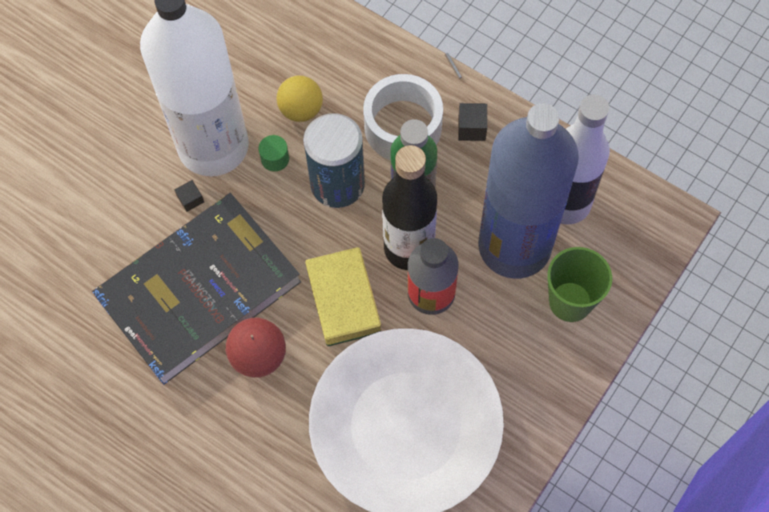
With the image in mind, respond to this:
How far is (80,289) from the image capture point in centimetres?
144.6

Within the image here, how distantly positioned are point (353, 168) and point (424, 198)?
128 mm

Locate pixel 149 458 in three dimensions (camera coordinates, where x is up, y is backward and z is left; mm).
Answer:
(-225, -1367, 261)

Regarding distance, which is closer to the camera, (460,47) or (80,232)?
(80,232)

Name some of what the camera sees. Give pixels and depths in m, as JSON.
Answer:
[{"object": "cup", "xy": [577, 282], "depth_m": 1.432}, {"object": "cylinder", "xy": [274, 153], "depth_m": 1.476}]

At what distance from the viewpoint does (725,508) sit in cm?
156.9

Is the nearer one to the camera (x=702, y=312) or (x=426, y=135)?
(x=426, y=135)

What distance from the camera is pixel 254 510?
1.344 meters

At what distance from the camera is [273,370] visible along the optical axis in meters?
1.371

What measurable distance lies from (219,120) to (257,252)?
160 millimetres

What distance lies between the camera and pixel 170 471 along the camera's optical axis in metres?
1.362

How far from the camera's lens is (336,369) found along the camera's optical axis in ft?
4.533

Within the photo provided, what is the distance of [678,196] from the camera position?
4.862 ft

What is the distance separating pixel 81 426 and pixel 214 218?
0.925 ft

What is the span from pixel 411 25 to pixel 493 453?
59.49 inches

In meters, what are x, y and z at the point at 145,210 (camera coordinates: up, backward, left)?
(0.054, -1.483, 0.288)

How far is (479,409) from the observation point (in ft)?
4.497

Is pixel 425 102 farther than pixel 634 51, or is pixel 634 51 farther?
pixel 634 51
